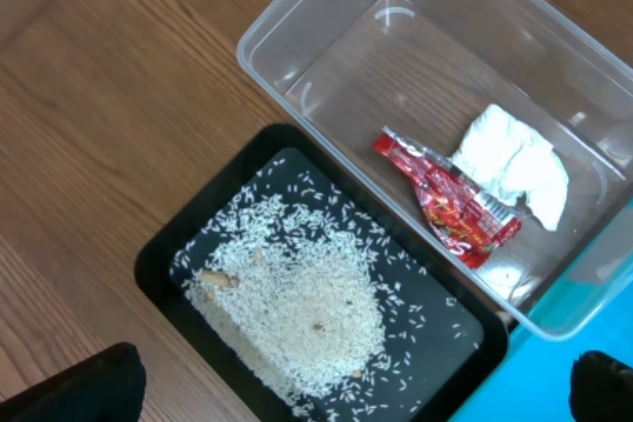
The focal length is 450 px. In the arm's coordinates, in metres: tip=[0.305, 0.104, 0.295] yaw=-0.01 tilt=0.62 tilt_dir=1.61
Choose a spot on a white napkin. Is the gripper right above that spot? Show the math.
White napkin: pixel (512, 166)
Where the gripper would land: (368, 307)
Error right in the picture ≈ 0.117 m
Error up in the picture ≈ 0.117 m
Picture right, in the arm's axes = (cos(yaw), sin(yaw)) = (cos(-0.01), sin(-0.01)) = (1.000, -0.010)
Picture up, in the arm's axes = (-sin(yaw), cos(yaw)) = (0.010, 1.000)
Move = error right × picture right + error up × picture up = 0.117 × (1.000, -0.010) + 0.117 × (0.010, 1.000) = (0.118, 0.116) m
New position = tip + move = (0.305, 0.104) + (0.118, 0.116) = (0.423, 0.220) m
Distance to move = √(0.118² + 0.116²) = 0.165 m
Lined up (within 0.02 m)? 0.165 ≥ 0.02, so no
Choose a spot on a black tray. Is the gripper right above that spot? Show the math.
Black tray: pixel (179, 258)
Where the gripper would land: (368, 307)
Error right in the picture ≈ -0.174 m
Error up in the picture ≈ 0.041 m
Picture right, in the arm's axes = (cos(yaw), sin(yaw)) = (cos(-0.01), sin(-0.01)) = (1.000, -0.010)
Picture up, in the arm's axes = (-sin(yaw), cos(yaw)) = (0.010, 1.000)
Move = error right × picture right + error up × picture up = -0.174 × (1.000, -0.010) + 0.041 × (0.010, 1.000) = (-0.174, 0.043) m
New position = tip + move = (0.305, 0.104) + (-0.174, 0.043) = (0.131, 0.147) m
Distance to move = √((-0.174)² + 0.043²) = 0.179 m
Lined up (within 0.02 m)? 0.179 ≥ 0.02, so no
